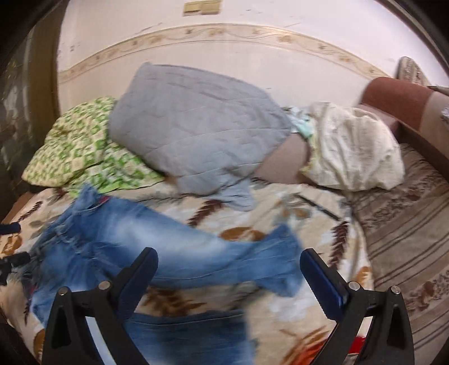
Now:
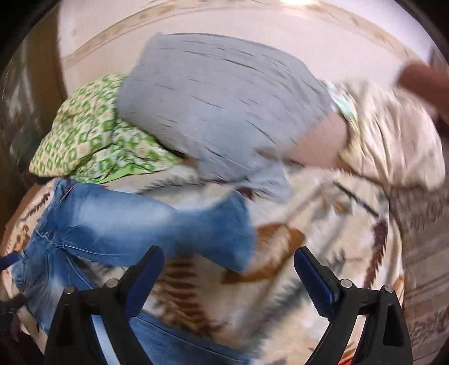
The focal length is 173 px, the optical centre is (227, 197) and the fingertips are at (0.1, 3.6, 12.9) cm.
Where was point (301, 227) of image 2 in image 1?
[263, 229]
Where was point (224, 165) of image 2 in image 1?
[199, 182]
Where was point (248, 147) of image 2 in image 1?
[218, 167]
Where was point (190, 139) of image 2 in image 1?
[171, 159]
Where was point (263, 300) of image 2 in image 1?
[234, 287]
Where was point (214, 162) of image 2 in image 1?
[191, 179]
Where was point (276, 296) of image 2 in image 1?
[245, 284]
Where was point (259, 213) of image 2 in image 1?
[227, 220]
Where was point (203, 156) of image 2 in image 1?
[182, 174]
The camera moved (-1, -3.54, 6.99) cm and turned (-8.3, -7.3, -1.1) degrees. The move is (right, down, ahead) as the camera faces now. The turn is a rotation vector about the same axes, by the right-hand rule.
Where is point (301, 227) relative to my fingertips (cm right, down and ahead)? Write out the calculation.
Match in image 1: (263, 229)
Lens distortion: small
With the camera's turn undone = (263, 229) rotated by (8.3, 7.3, 1.1) degrees = (286, 205)
Disparity in y = 205 - 227 = -22 px
Pixels from centre = 205 - 197 = 8 px
Depth = (focal length * move down - pixels from centre * move ahead) / disparity = (173 * (-3.54) - 8 * 6.99) / (-22) = (-612.42 - 55.92) / (-22) = -668.34 / (-22) = 30.4 cm
Right of the camera ≈ 14.0 cm
Down from the camera ≈ 5.5 cm
From the fingertips = (right, down, depth) - fingertips = (14.0, 5.5, 30.4) - (0.1, 3.6, 12.9) = (13.9, 1.9, 17.5) cm
Between the fingers? no
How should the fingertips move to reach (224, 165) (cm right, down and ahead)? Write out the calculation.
Match in image 1: (199, 182)
Lens distortion: small
With the camera's turn undone = (199, 182) rotated by (8.3, 7.3, 1.1) degrees = (221, 156)
Disparity in y = 156 - 165 = -9 px, too small to triangulate
Depth ≈ 32.9 cm
Right of the camera ≈ -0.7 cm
Down from the camera ≈ -6.2 cm
From the fingertips = (right, down, depth) - fingertips = (-0.7, -6.2, 32.9) - (0.1, 3.6, 12.9) = (-0.8, -9.8, 20.0) cm
Between the fingers? no
